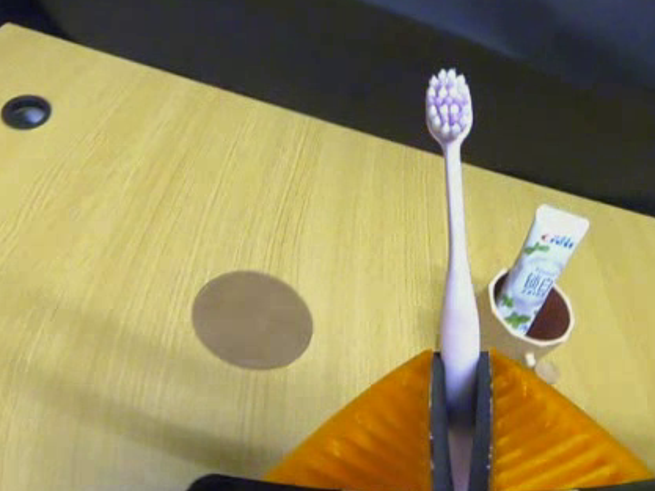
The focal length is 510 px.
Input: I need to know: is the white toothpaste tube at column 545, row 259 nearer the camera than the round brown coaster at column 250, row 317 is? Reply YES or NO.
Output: YES.
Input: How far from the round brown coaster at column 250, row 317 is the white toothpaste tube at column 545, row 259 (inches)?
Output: About 8.6 in, straight-line.
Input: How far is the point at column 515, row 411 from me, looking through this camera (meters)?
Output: Close to 0.107 m.
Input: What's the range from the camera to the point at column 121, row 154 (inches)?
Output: Estimated at 18.0 in.
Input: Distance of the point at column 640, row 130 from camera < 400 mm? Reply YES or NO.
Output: NO.
